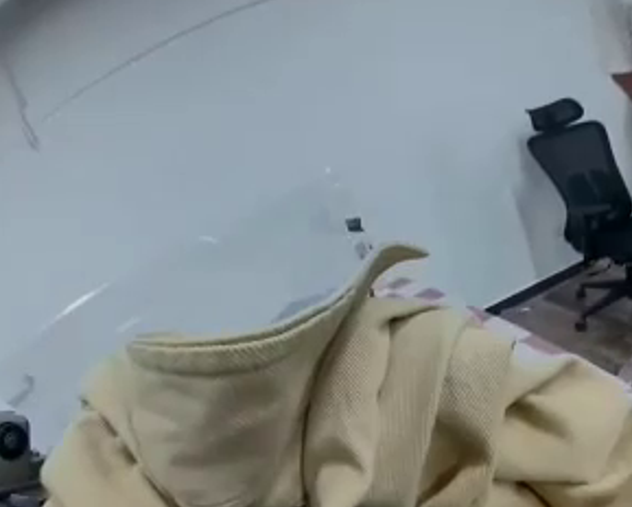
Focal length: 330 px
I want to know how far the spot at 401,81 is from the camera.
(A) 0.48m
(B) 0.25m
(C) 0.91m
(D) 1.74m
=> (D)
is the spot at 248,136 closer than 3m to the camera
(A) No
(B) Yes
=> (B)
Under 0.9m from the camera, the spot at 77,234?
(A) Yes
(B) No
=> (B)
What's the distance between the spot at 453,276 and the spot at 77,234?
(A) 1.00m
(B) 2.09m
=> (B)
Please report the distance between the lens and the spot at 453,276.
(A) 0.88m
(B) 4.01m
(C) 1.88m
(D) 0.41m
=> (C)
